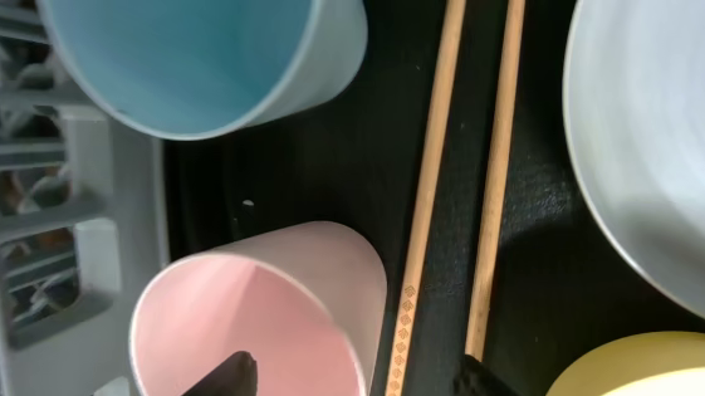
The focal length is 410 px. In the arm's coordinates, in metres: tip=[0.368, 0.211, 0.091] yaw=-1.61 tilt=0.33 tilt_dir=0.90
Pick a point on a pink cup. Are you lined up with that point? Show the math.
Pink cup: pixel (311, 274)
Spot straight below the gripper: (365, 344)
Gap right in the picture ≈ -0.017 m
Gap up in the picture ≈ 0.016 m
Picture right, in the arm's axes = (cos(yaw), sin(yaw)) = (cos(-1.61), sin(-1.61)) = (-0.039, -0.999)
Picture up, in the arm's axes = (-sin(yaw), cos(yaw)) = (0.999, -0.039)
Move = gap right × picture right + gap up × picture up = -0.017 × (-0.039, -0.999) + 0.016 × (0.999, -0.039) = (0.017, 0.016) m
Target = tip + move = (0.368, 0.211) + (0.017, 0.016) = (0.385, 0.227) m
Distance to move = √(0.017² + 0.016²) = 0.023 m
Lined up (within 0.02 m)? 0.023 ≥ 0.02, so no
